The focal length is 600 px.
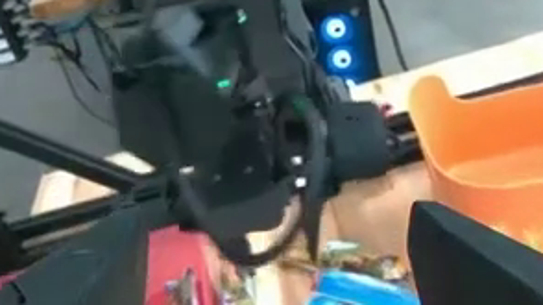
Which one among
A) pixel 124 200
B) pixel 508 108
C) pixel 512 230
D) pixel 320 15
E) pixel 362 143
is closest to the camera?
pixel 362 143

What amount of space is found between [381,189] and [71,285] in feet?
1.97

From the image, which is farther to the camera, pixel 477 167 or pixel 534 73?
pixel 534 73

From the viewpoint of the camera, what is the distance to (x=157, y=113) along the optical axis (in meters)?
0.31

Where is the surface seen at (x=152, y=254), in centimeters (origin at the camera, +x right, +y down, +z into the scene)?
(-11.8, 10.0, 59.2)

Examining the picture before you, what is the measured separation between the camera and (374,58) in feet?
6.91

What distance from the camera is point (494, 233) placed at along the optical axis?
0.304 feet

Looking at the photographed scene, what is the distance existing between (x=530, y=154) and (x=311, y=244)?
309mm

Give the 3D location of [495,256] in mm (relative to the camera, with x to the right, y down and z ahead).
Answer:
(30, 14, 84)

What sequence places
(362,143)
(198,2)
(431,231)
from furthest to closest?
(362,143), (198,2), (431,231)

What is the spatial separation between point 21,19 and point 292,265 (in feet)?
4.47

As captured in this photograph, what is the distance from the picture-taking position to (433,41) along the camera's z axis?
2569 mm

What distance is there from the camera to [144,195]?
0.66 metres

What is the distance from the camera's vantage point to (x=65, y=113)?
247.3 centimetres

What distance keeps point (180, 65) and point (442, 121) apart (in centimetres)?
38.2

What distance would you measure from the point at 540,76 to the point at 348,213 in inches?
11.58

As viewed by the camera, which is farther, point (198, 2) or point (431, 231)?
point (198, 2)

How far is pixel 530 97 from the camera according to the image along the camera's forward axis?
2.008 ft

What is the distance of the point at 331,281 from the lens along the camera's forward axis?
533 mm

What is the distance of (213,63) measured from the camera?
0.31m

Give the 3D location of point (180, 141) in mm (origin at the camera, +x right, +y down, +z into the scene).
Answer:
(-48, -6, 314)

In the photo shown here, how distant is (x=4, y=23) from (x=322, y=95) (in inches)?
54.10

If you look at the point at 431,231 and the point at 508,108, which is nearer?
the point at 431,231
